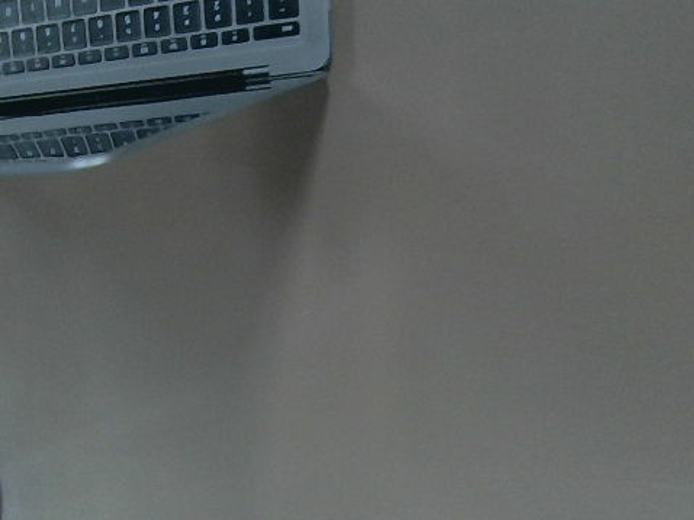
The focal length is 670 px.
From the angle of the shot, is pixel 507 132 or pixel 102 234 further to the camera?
pixel 102 234

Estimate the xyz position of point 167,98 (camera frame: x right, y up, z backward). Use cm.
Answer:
(-10.2, 9.2, -37.9)

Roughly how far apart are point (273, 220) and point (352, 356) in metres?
0.088

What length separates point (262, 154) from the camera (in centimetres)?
37.4

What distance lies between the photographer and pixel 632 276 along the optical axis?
32.5 cm

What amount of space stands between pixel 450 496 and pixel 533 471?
0.046 metres

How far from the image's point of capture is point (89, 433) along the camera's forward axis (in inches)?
16.73

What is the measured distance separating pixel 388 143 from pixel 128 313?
0.626 ft

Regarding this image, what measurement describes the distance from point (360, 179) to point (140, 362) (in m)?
0.180

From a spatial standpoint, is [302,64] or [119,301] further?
[119,301]

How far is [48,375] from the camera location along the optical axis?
43.0 centimetres

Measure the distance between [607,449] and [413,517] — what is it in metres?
0.108

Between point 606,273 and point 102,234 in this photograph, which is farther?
point 102,234

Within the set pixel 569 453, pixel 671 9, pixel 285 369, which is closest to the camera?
pixel 671 9

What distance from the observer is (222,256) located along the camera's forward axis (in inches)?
15.20

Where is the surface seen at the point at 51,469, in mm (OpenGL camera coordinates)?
(-200, -142, -437)

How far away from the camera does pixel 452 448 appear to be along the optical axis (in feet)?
1.169

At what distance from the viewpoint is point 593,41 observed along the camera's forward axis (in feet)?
1.056

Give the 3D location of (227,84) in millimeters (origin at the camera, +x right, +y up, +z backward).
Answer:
(-65, 95, -367)

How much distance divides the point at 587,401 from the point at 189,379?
22.3cm

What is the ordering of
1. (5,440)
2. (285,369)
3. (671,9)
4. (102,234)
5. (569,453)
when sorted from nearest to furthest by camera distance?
1. (671,9)
2. (569,453)
3. (285,369)
4. (102,234)
5. (5,440)

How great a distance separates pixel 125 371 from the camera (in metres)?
0.412

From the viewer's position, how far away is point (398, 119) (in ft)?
1.150
